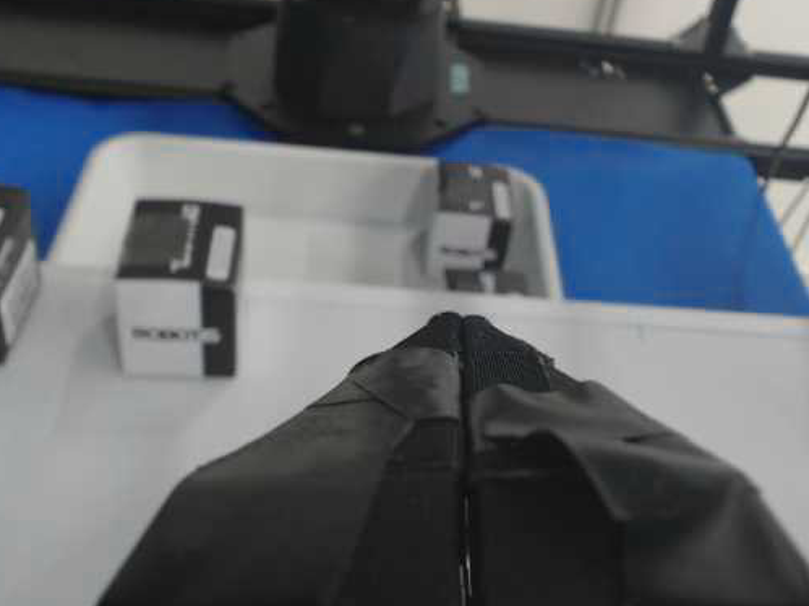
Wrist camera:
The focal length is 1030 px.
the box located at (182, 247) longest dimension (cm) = 8
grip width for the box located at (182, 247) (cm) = 5
